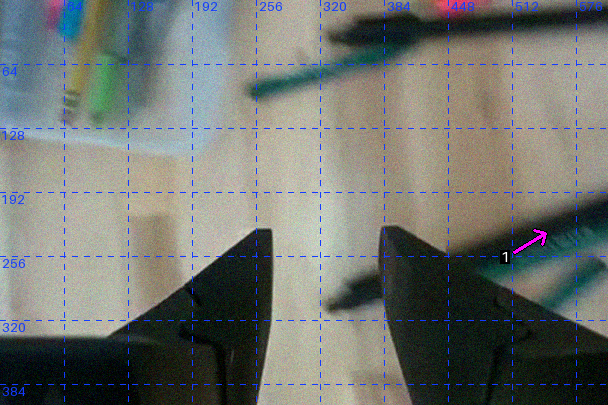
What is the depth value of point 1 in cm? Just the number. 19.7
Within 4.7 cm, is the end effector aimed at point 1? no
